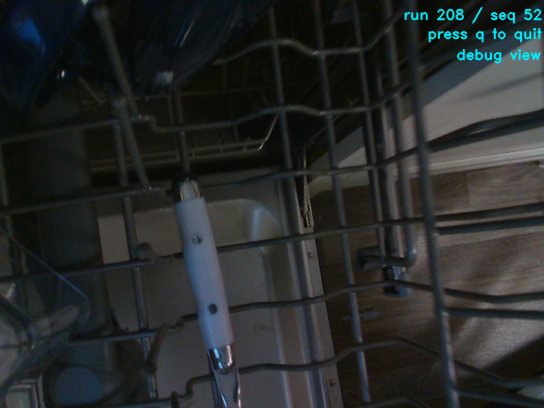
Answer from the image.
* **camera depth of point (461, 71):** 339 millimetres.
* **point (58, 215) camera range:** 229 millimetres.
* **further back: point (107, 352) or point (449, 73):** Point (449, 73).
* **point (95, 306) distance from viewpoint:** 235 millimetres.
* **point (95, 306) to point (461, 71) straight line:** 263 millimetres.
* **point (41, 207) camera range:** 224 millimetres.
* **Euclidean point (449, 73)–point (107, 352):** 273 millimetres.
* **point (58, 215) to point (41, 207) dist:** 8 millimetres.
